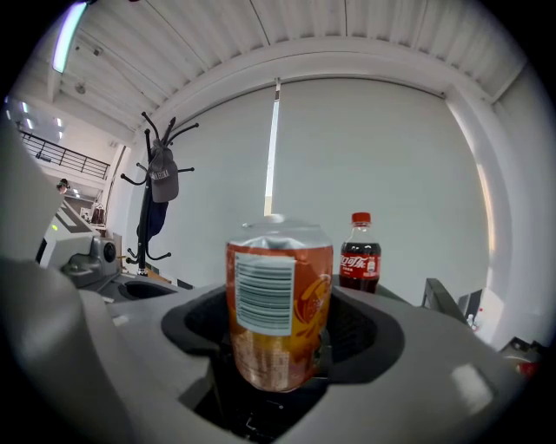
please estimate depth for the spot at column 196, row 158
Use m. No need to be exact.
1.02 m
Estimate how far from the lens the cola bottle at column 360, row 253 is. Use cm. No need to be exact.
16 cm
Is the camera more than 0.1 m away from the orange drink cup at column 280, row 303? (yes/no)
no
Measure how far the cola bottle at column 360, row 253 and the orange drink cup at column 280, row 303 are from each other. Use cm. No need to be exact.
16 cm
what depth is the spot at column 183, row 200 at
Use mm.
992 mm
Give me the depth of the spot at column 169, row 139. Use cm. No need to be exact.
47 cm
